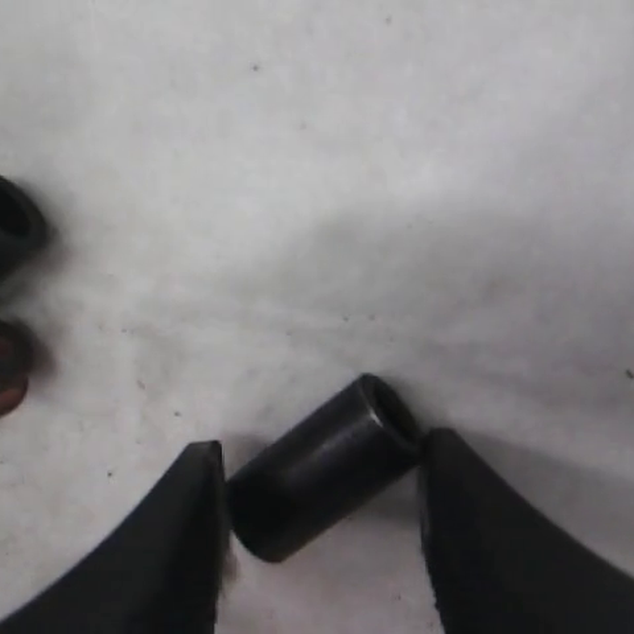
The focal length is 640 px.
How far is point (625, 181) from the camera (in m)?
0.104
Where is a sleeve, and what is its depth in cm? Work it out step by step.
Location: (317, 466)
Edge pixels: (238, 535), (405, 407)
Span in the image = √((405 − 238)² + (535 − 407)²) = 210 px
Real span ≈ 3.6 cm
Distance = focal length × real span ÷ span in the image = 640 × 3.6 ÷ 210 = 11.0 cm
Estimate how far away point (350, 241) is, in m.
0.112
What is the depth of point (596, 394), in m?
0.113
